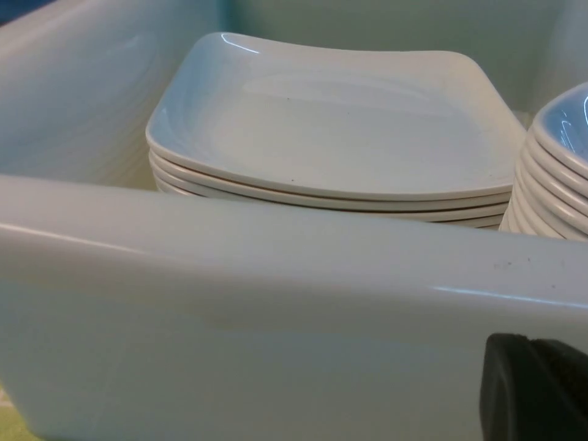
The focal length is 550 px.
Find which of the point at (473, 146) and the point at (43, 133) lies farther from the camera. Tell me briefly. -> I think the point at (473, 146).
Please tell me the depth of the point at (244, 138) as seen from the camera. Tell me briefly. -> The depth is 33.8 cm.
the depth at the point at (449, 174)? Tell me briefly. -> Approximately 31.2 cm.
What is the true 3D distance from the point at (514, 30) to the point at (43, 133)? Tell me briefly. -> 44.0 cm or so.
I need the actual distance from the point at (473, 146) to the point at (224, 147), not the on-screen one. Tell me briefly. -> I get 15.4 cm.
Estimate, in the real 3D scene, the distance from the point at (489, 163) to the point at (244, 138). Tell me briefly. -> Looks like 14.7 cm.
